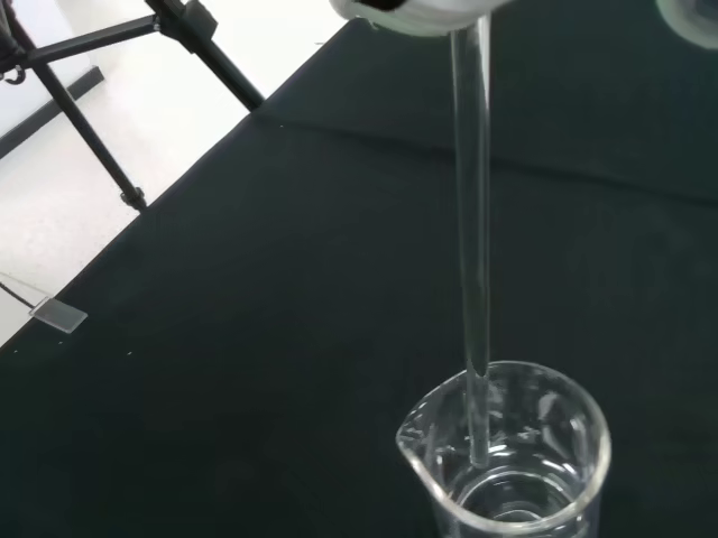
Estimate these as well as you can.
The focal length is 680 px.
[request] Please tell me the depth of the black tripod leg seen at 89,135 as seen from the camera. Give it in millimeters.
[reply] approximately 962 mm
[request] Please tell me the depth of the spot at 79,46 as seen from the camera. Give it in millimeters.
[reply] approximately 609 mm
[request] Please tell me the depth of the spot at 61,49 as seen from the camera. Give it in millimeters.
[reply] approximately 612 mm
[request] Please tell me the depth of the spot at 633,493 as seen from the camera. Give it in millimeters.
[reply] approximately 316 mm
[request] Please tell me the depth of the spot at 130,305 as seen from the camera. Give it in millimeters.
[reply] approximately 475 mm
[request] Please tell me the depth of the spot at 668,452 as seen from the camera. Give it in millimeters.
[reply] approximately 326 mm
